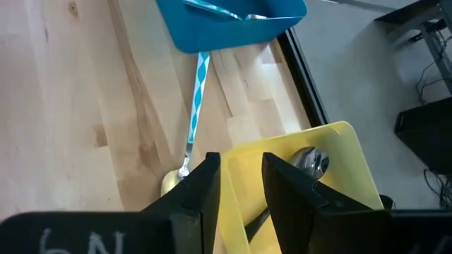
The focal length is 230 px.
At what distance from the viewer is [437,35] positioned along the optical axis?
233.4cm

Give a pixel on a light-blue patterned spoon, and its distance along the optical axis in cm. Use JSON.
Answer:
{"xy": [196, 106], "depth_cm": 25.9}

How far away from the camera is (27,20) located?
0.221 metres

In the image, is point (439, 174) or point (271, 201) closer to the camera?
point (271, 201)

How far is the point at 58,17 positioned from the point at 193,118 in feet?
0.571

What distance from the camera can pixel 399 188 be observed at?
1751 millimetres

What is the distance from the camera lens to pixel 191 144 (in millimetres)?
246

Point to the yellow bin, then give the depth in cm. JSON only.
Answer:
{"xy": [346, 159], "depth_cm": 28.6}

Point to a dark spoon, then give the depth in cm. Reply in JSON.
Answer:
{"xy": [310, 162], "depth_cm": 27.4}

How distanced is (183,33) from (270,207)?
222mm

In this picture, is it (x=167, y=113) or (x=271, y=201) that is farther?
(x=167, y=113)

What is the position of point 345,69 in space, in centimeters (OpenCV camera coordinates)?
(98.9, -45.3, 187.6)

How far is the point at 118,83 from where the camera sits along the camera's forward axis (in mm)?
242

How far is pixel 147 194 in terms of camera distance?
0.223 meters

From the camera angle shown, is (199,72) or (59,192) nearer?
(59,192)

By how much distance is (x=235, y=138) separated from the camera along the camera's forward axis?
283 mm

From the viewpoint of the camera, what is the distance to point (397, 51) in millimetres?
2365

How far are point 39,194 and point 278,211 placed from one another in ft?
0.668

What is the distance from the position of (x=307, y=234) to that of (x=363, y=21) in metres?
2.756

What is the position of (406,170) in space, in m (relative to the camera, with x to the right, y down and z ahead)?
(1.482, 0.380, 1.851)
